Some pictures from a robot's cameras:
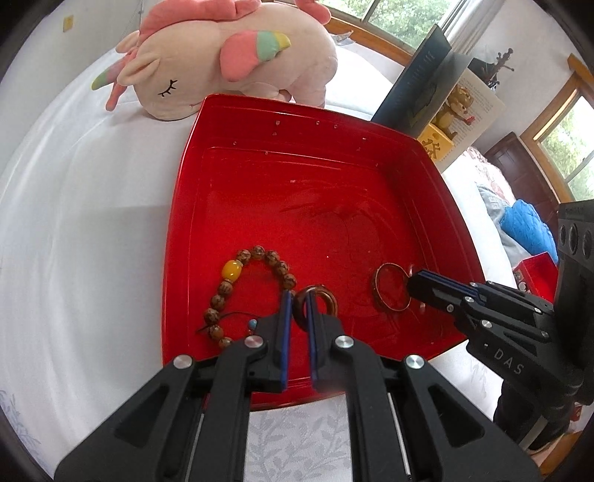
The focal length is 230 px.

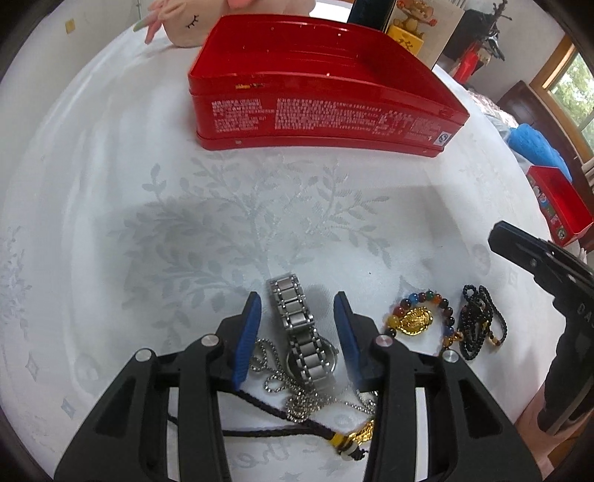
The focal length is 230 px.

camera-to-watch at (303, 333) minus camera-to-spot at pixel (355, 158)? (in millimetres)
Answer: -64
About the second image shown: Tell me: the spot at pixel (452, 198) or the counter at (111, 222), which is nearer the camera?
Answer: counter at (111, 222)
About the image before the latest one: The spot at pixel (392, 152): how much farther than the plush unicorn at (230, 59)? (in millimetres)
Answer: 97
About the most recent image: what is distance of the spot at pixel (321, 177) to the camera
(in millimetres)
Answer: 169
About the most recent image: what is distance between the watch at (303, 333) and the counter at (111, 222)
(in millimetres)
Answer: 159
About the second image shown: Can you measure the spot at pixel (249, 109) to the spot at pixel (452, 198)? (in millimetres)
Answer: 202
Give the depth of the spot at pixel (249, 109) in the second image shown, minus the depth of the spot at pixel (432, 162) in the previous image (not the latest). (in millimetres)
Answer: -87
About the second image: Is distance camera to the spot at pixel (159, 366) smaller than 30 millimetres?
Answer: No.
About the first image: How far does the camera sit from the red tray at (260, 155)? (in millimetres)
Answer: 233
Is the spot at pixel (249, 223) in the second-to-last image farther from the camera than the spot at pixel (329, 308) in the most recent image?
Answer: Yes.
